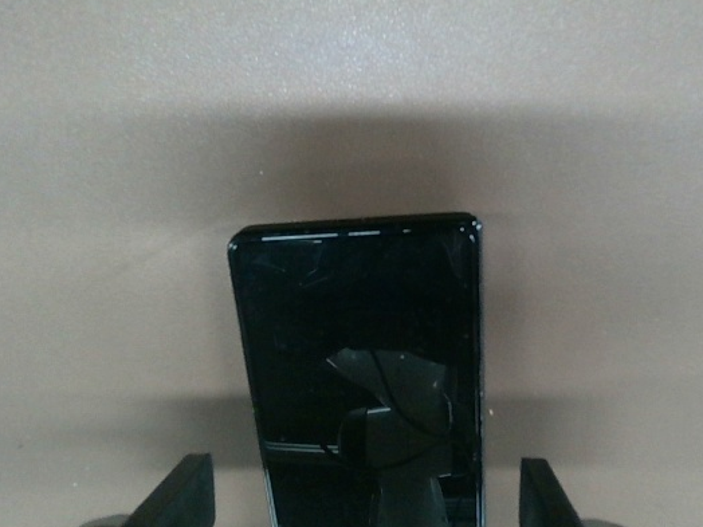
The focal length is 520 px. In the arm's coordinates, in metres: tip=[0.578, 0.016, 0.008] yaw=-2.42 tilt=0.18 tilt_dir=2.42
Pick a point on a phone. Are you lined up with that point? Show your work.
Phone: at (358, 311)
Where the gripper would land: (371, 469)
Error right in the image ≈ -0.002 m
Error up in the image ≈ 0.055 m
Image right, in the arm's axes = (cos(yaw), sin(yaw)) = (cos(-2.42), sin(-2.42)) = (-0.751, -0.661)
Image up, in the arm's axes = (-sin(yaw), cos(yaw)) = (0.661, -0.751)
Move = error right × image right + error up × image up = -0.002 × (-0.751, -0.661) + 0.055 × (0.661, -0.751) = (0.038, -0.040) m
Target = tip + move = (0.578, 0.016) + (0.038, -0.040) = (0.616, -0.024) m
Length of the move = √(0.038² + (-0.040)²) = 0.055 m
Lined up (within 0.02 m)? 0.055 ≥ 0.02, so no
